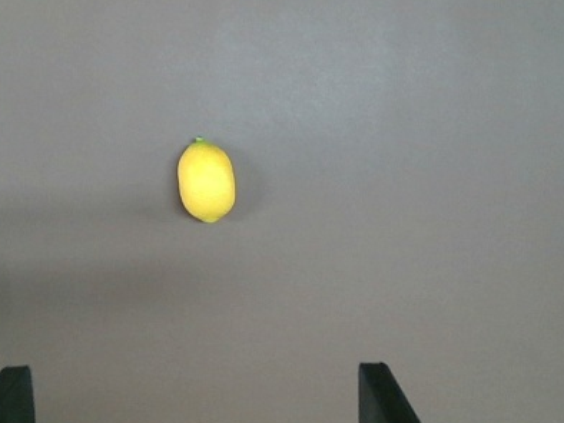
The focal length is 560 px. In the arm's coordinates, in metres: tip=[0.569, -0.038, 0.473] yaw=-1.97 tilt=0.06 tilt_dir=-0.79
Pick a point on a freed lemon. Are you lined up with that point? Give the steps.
Freed lemon: pixel (203, 171)
Going straight down, the gripper lands at: (210, 204)
Offset right in the image: about -0.007 m
Offset up in the image: about 0.034 m
Image right, in the arm's axes = (cos(yaw), sin(yaw)) = (cos(-1.97), sin(-1.97)) = (-0.389, -0.921)
Image up, in the arm's axes = (-sin(yaw), cos(yaw)) = (0.921, -0.389)
Move = offset right * image right + offset up * image up = -0.007 * (-0.389, -0.921) + 0.034 * (0.921, -0.389) = (0.034, -0.007) m
New position = tip + move = (0.569, -0.038) + (0.034, -0.007) = (0.603, -0.045) m
Distance to move = sqrt(0.034^2 + (-0.007)^2) = 0.035 m
Lined up (within 0.02 m)? 0.035 >= 0.02, so no
